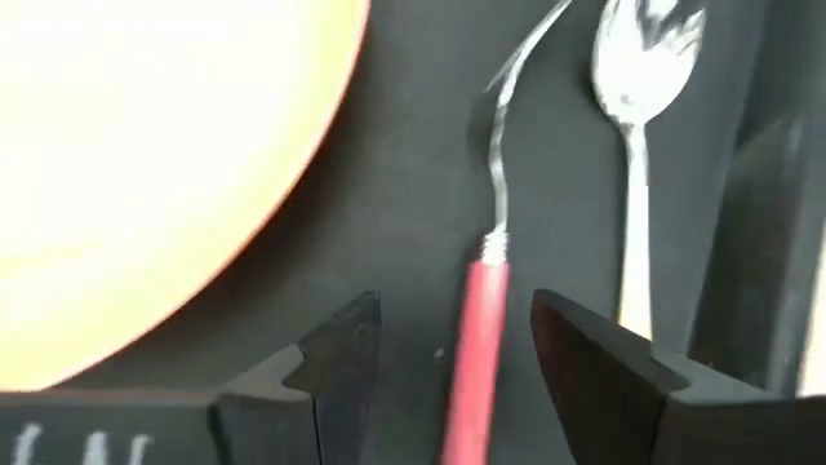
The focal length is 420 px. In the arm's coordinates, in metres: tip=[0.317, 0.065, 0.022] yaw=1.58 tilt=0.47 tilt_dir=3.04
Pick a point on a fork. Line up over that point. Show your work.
Fork: at (480, 322)
Going straight down, the gripper lands at: (441, 299)
Gap right in the image ≈ 0.011 m
Gap up in the image ≈ -0.007 m
Image right, in the arm's axes = (cos(yaw), sin(yaw)) = (cos(1.58), sin(1.58)) = (-0.009, 1.000)
Image up, in the arm's axes = (-sin(yaw), cos(yaw)) = (-1.000, -0.009)
Move = gap right × image right + gap up × image up = 0.011 × (-0.009, 1.000) + (-0.007) × (-1.000, -0.009) = (0.007, 0.011) m
New position = tip + move = (0.317, 0.065) + (0.007, 0.011) = (0.324, 0.076) m
Length of the move = √(0.007² + 0.011²) = 0.013 m
Lined up to begin with (within 0.02 m)? 0.013 < 0.02, so yes
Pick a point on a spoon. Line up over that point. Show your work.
Spoon: at (631, 105)
Going straight down, the gripper lands at: (441, 299)
Gap right in the image ≈ 0.068 m
Gap up in the image ≈ 0.067 m
Image right, in the arm's axes = (cos(yaw), sin(yaw)) = (cos(1.58), sin(1.58)) = (-0.009, 1.000)
Image up, in the arm's axes = (-sin(yaw), cos(yaw)) = (-1.000, -0.009)
Move = gap right × image right + gap up × image up = 0.068 × (-0.009, 1.000) + 0.067 × (-1.000, -0.009) = (-0.068, 0.067) m
New position = tip + move = (0.317, 0.065) + (-0.068, 0.067) = (0.249, 0.132) m
Length of the move = √((-0.068)² + 0.067²) = 0.095 m
Lined up to begin with (within 0.02 m)? 0.095 ≥ 0.02, so no
